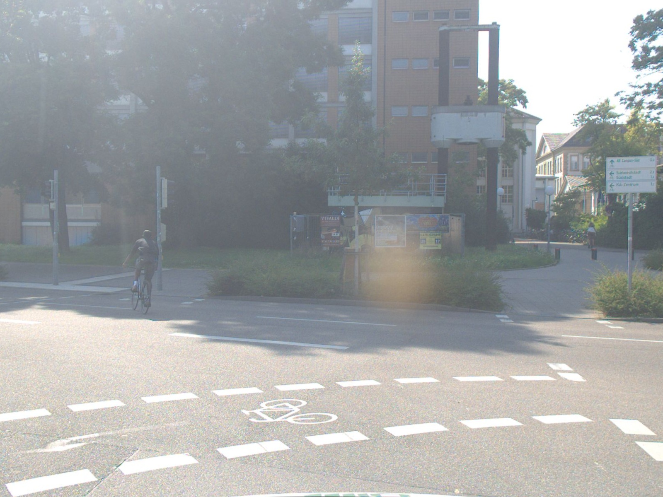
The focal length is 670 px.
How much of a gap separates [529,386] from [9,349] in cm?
686

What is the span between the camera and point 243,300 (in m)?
17.1

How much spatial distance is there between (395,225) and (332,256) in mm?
2742

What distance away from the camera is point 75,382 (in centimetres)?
713

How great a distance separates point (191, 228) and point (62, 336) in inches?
914

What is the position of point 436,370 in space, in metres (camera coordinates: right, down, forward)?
(1.29, 1.42, 8.21)

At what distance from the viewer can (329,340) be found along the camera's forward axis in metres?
10.6

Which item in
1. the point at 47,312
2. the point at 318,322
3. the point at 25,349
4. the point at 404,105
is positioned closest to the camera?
the point at 25,349

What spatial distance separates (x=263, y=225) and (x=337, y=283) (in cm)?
1911

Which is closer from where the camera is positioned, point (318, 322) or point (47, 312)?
point (318, 322)

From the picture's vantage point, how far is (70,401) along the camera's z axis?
6.38 metres

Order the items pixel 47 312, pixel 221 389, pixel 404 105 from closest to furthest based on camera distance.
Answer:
pixel 221 389 < pixel 47 312 < pixel 404 105

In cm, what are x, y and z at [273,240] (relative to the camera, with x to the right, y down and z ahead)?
(-312, -40, 3585)

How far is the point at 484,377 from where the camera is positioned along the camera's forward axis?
7.89 metres

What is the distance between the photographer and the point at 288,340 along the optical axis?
10422mm

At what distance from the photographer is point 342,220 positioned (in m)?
27.6

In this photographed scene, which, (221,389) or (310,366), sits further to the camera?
(310,366)

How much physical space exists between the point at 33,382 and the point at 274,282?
1054cm

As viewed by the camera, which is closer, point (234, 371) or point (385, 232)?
point (234, 371)

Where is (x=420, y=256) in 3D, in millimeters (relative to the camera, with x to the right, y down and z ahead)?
(3400, 301, 25608)

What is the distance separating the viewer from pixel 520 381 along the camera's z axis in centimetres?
771

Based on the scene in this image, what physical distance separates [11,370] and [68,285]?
13933mm

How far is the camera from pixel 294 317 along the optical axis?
1358 cm
